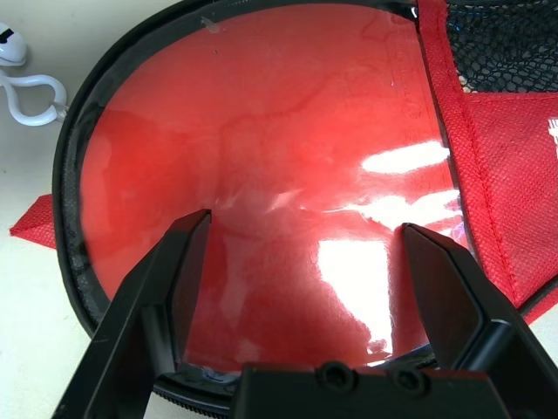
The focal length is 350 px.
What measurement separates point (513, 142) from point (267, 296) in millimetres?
129

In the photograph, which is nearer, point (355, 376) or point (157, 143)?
point (355, 376)

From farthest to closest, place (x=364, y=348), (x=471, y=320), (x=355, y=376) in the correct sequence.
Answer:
(x=364, y=348) → (x=471, y=320) → (x=355, y=376)

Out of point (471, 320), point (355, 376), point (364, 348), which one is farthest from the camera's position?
point (364, 348)

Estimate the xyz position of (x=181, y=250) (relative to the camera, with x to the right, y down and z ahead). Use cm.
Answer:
(-2.8, 1.1, 10.0)

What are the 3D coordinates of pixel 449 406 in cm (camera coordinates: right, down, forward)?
(2.8, 3.2, 5.6)

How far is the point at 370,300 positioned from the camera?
133 mm

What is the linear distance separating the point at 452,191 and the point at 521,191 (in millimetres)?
31

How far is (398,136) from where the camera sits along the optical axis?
0.511 ft

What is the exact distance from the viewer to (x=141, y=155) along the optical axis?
0.148 metres

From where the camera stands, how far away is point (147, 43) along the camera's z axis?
158 millimetres

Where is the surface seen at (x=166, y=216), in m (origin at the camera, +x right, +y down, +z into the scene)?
(-0.046, 0.002, 0.143)

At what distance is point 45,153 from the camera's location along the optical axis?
17.1 centimetres

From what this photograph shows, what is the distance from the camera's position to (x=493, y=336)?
0.268 feet

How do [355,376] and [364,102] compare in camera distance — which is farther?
[364,102]

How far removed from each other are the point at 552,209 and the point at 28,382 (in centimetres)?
24.7

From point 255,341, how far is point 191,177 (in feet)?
0.235

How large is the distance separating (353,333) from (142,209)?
99 mm

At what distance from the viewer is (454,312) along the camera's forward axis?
0.096m

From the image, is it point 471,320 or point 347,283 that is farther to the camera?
point 347,283

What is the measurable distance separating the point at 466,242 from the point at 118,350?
0.141 metres

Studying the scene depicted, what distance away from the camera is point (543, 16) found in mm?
166

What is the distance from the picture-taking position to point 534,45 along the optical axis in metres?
0.164
